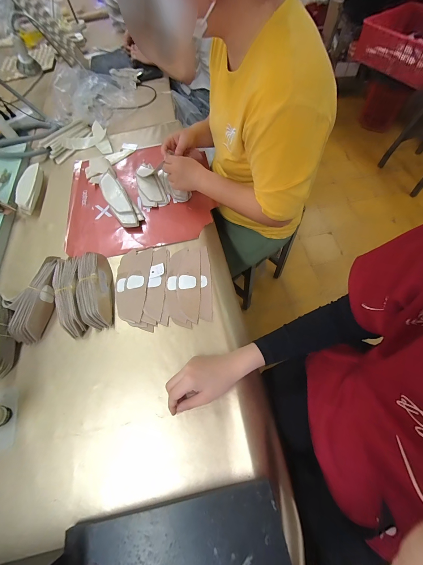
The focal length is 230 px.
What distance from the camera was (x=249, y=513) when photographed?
31.3 centimetres

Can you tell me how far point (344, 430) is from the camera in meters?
0.34

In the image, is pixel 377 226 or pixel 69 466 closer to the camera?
pixel 69 466

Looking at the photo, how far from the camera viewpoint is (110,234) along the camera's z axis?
58.7cm

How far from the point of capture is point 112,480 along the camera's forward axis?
363 millimetres

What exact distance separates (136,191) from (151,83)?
1.912ft

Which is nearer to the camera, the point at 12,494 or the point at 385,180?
the point at 12,494

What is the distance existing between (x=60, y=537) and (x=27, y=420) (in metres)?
0.18

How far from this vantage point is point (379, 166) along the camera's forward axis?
4.871 ft

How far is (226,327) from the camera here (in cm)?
46.7

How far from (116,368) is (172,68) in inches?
39.23

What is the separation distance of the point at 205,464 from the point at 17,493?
0.30 metres

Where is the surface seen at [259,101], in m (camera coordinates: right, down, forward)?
(0.076, -0.286, 0.362)

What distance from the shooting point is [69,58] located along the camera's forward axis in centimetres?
83.4

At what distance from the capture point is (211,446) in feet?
1.24

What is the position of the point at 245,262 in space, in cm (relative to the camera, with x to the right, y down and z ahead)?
(10.4, -6.0, 70.3)

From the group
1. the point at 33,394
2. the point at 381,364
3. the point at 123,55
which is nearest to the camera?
the point at 381,364

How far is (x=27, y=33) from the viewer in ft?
3.80

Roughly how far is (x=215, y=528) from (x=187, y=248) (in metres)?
0.48

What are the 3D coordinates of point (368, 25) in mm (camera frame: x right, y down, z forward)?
(911, -1487, 1329)

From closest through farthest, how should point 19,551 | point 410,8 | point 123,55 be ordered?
1. point 19,551
2. point 123,55
3. point 410,8

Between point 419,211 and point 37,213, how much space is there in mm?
1912

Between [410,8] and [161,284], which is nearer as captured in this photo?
[161,284]
